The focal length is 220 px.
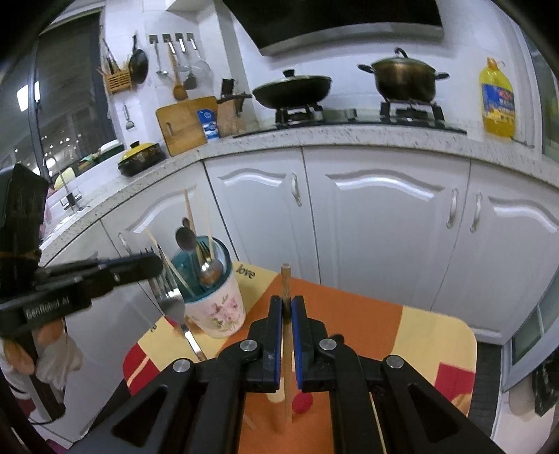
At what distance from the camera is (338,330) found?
321 mm

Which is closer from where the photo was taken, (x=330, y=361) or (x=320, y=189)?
(x=330, y=361)

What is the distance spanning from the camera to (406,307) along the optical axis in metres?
0.32

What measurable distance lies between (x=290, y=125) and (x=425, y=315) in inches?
26.59

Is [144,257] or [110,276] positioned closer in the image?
[110,276]

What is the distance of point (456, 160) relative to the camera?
1.093 ft

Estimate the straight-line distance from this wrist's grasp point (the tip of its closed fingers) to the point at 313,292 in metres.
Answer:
0.28

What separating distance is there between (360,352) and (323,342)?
25.3 centimetres

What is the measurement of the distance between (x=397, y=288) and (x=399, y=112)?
1.992 feet

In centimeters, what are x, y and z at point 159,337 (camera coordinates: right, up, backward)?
(-25.1, -18.5, -36.6)

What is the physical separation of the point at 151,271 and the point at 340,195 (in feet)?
1.73

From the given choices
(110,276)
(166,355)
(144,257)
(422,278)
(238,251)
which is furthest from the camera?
(238,251)

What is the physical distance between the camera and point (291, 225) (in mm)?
744

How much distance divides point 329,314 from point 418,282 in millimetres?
417

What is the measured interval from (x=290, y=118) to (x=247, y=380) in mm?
887

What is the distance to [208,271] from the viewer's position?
28.2 cm

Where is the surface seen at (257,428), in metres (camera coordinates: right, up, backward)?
(-0.033, -0.242, -0.212)

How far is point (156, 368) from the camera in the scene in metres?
0.31

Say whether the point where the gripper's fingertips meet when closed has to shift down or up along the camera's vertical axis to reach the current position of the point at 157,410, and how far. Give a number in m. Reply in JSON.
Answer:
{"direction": "down", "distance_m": 0.018}

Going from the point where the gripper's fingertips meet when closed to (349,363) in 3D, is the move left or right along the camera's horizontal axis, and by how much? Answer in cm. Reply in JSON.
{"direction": "right", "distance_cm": 2.3}

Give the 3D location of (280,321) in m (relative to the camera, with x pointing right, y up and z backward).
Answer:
(-0.001, -0.034, -0.098)

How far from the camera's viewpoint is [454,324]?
0.26 meters

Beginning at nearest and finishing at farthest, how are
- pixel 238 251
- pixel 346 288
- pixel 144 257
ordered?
pixel 144 257 < pixel 346 288 < pixel 238 251

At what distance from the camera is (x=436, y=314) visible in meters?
0.29

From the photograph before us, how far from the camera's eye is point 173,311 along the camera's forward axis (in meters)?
0.16

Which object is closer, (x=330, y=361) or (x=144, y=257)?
(x=330, y=361)

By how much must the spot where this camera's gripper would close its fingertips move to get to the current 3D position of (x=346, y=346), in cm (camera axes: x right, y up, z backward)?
(2.5, -0.3, 5.2)
